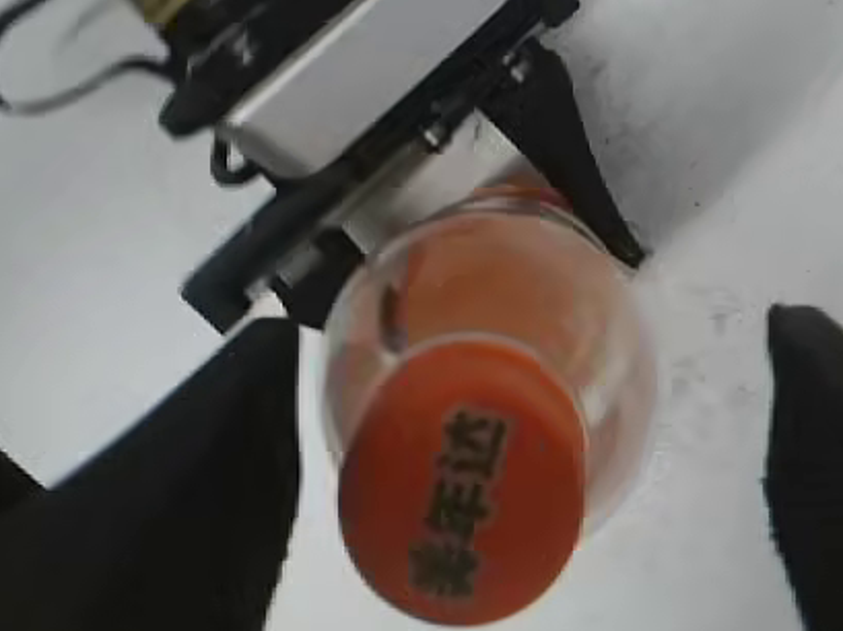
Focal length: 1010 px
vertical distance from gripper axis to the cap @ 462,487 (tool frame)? Down: 0.4 cm.
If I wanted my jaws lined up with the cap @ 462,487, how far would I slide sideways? Left: 0.8 cm.
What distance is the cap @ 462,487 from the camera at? 11.2 cm.
